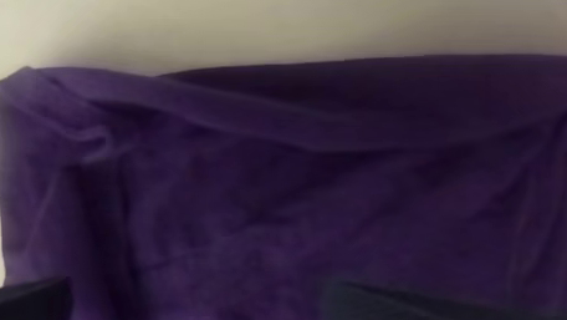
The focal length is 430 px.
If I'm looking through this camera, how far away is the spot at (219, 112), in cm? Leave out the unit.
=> 19.2
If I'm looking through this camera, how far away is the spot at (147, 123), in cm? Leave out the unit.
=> 18.3
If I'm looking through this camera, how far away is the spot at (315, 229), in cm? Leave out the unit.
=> 20.6
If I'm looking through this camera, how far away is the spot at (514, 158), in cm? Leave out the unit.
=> 26.5
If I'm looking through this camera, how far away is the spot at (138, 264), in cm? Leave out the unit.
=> 17.6
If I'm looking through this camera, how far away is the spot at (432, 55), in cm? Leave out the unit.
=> 26.9
